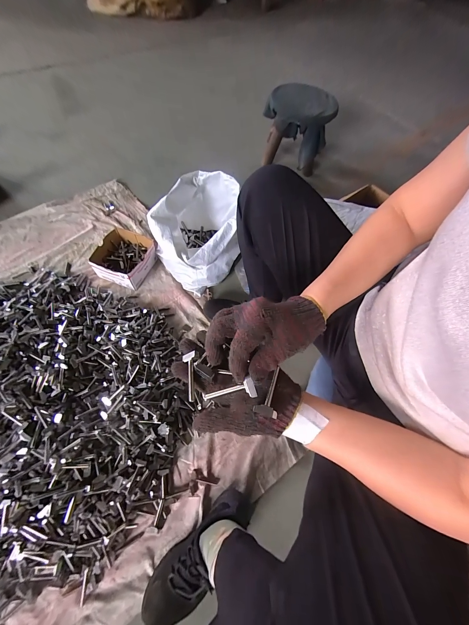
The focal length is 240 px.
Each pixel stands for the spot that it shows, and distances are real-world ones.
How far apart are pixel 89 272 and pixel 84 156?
0.62 m

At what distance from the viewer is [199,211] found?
2.467 feet

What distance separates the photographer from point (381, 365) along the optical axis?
0.29 m

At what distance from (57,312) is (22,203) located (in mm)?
564

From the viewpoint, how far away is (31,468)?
0.47 metres

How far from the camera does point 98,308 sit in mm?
671

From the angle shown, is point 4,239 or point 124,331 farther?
point 4,239

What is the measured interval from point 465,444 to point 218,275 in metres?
0.62

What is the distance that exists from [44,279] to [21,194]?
1.499ft

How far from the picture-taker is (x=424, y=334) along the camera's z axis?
0.729 ft

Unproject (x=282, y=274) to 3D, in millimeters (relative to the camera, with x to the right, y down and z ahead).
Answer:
(87, -70, 444)

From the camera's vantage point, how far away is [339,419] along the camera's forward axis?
0.28 metres

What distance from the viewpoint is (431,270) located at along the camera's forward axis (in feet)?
0.66

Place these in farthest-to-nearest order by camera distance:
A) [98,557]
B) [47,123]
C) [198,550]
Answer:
[47,123]
[98,557]
[198,550]

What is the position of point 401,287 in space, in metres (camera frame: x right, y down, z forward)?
(0.205, -0.031, 0.295)

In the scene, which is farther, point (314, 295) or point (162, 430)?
point (162, 430)

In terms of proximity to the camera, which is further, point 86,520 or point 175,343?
point 175,343

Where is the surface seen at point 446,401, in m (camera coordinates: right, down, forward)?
(0.174, 0.073, 0.198)

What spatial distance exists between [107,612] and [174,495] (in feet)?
0.66

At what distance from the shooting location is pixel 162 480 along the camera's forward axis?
532mm

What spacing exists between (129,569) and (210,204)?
87.8 cm

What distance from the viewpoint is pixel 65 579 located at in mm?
445

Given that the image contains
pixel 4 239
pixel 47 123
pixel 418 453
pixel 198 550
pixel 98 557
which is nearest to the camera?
pixel 418 453
